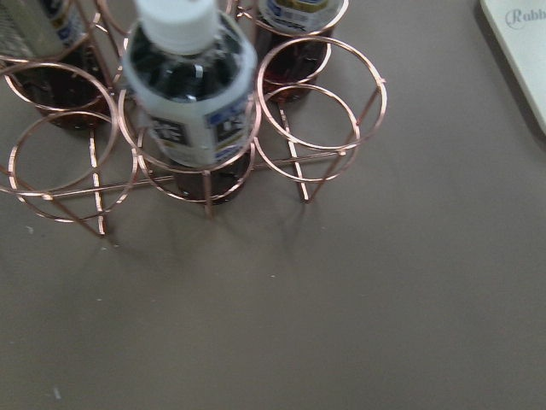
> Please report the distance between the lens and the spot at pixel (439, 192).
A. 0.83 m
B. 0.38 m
B. 0.38 m
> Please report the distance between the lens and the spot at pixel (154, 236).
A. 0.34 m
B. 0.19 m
A. 0.34 m
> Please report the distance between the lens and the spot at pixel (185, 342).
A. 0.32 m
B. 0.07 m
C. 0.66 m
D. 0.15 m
A. 0.32 m
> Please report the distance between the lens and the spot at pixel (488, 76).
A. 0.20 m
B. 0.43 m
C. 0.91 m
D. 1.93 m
B. 0.43 m
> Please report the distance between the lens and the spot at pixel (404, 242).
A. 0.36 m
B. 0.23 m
A. 0.36 m
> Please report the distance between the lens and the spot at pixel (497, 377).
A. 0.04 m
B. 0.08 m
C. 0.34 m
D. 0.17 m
C. 0.34 m
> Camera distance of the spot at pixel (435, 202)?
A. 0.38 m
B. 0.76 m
A. 0.38 m
